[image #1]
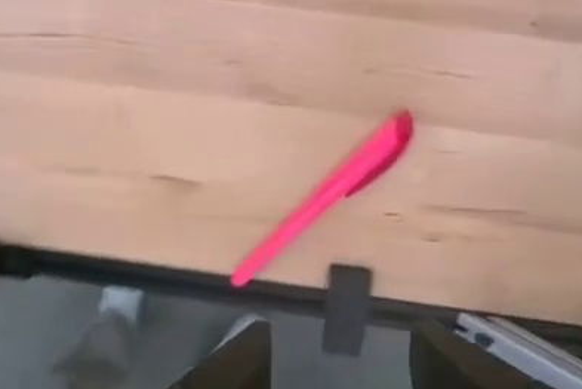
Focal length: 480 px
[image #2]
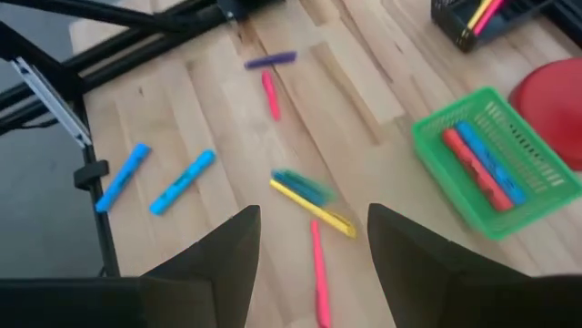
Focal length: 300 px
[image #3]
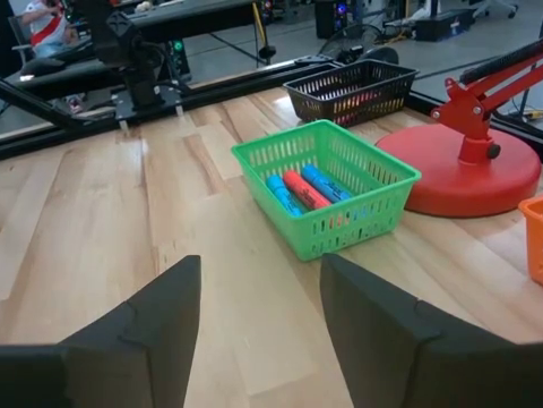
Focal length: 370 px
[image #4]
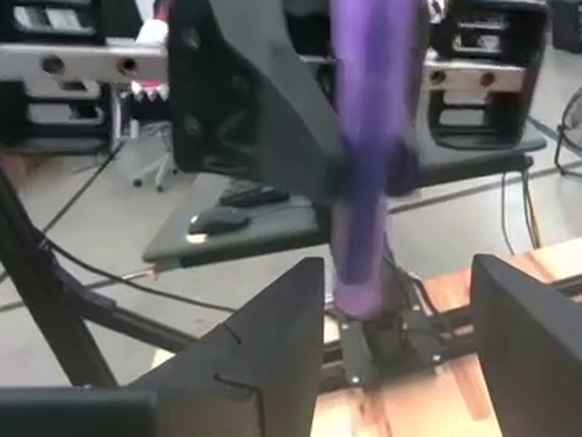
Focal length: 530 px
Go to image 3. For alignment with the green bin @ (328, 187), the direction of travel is right.
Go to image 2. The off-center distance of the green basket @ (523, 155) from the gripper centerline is 0.268 m right.
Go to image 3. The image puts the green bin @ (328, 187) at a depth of 0.358 m.
